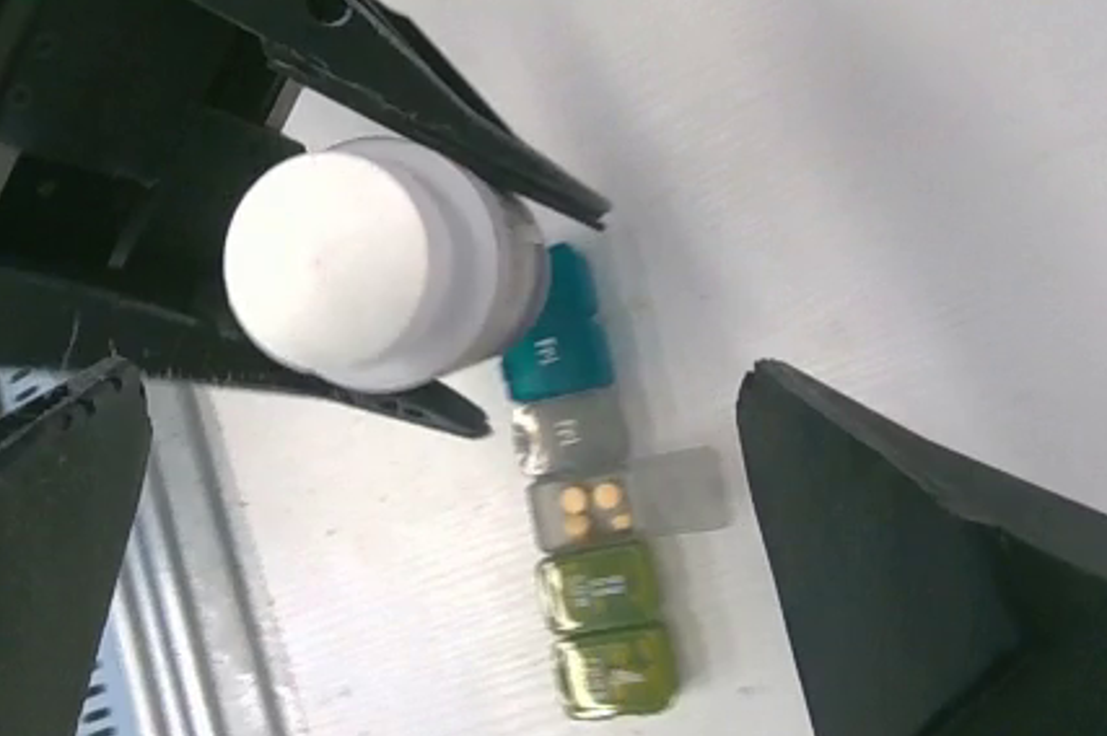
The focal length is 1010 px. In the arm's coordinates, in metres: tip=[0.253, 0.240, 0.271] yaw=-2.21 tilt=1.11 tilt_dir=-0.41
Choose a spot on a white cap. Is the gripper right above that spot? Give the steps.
White cap: pixel (379, 268)
Going straight down, the gripper lands at: (723, 420)
Gap right in the image ≈ -0.019 m
Gap up in the image ≈ 0.021 m
Image right, in the arm's axes = (cos(yaw), sin(yaw)) = (cos(-2.21), sin(-2.21)) = (-0.597, -0.803)
Image up, in the arm's axes = (-sin(yaw), cos(yaw)) = (0.803, -0.597)
Move = gap right · image right + gap up · image up = -0.019 · (-0.597, -0.803) + 0.021 · (0.803, -0.597) = (0.028, 0.003) m
Target = tip + move = (0.253, 0.240) + (0.028, 0.003) = (0.281, 0.243) m
Distance to move = √(0.028² + 0.003²) = 0.028 m
Lined up (within 0.02 m)? 0.028 ≥ 0.02, so no
